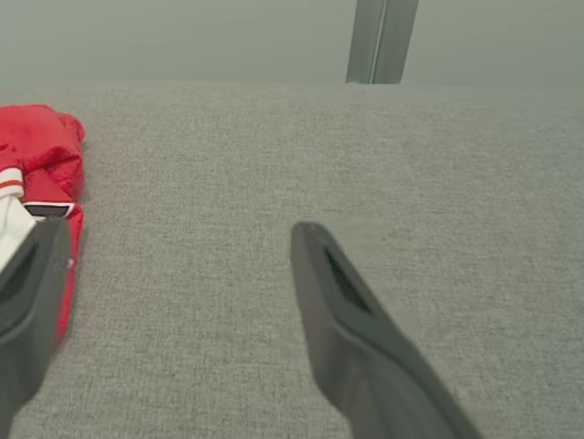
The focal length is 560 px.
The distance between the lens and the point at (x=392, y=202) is 303 mm.
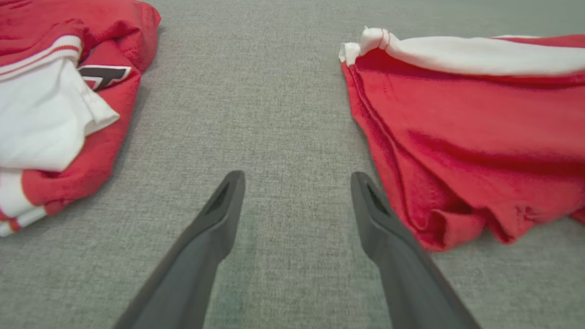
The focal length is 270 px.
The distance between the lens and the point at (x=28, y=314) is 94 mm.
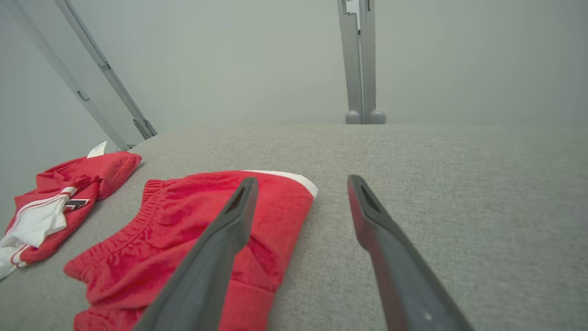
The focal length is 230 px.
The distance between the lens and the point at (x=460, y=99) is 497 mm.
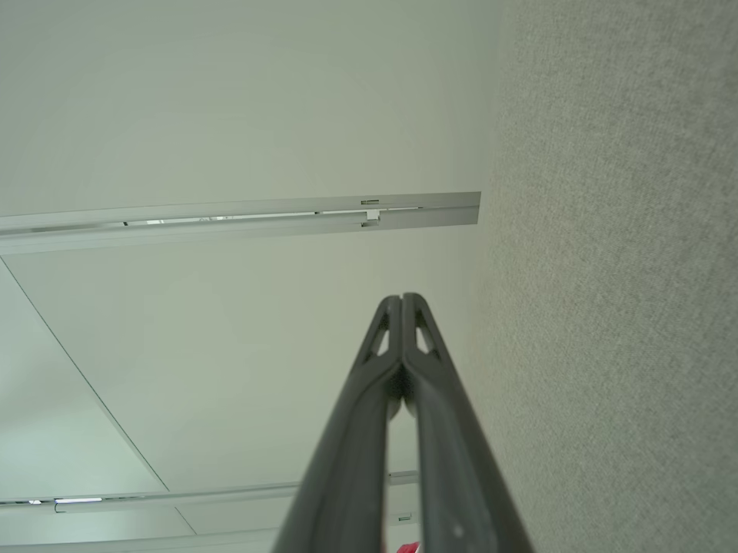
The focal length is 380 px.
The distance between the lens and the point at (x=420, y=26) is 576 mm.
